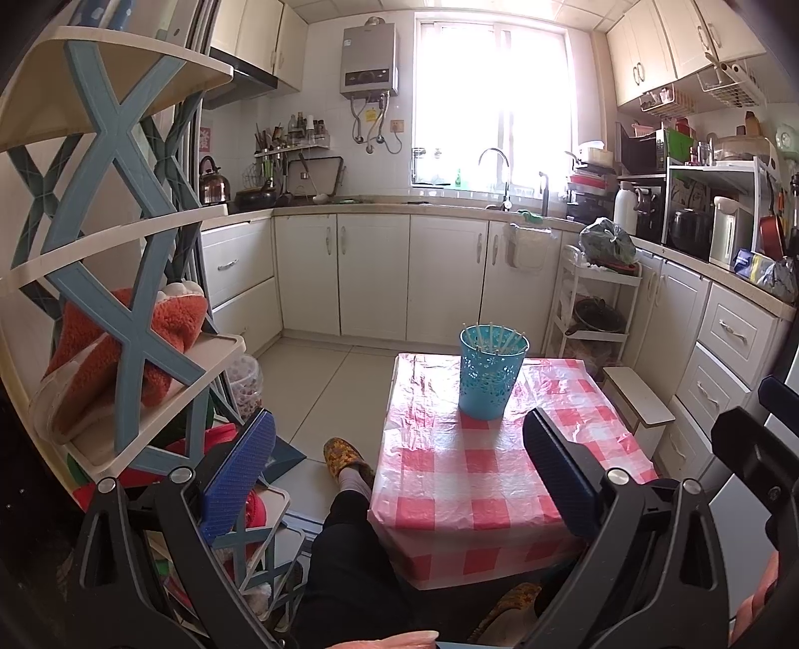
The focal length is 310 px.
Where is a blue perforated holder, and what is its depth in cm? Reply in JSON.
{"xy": [493, 373], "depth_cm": 53.8}
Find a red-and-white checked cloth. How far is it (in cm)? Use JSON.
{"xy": [480, 480], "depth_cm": 44.7}
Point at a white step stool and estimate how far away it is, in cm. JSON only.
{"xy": [637, 400], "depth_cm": 85.5}
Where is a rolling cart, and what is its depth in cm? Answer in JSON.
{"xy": [603, 336], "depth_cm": 120.3}
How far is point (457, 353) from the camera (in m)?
1.670
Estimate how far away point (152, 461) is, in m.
0.197
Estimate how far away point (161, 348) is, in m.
0.223
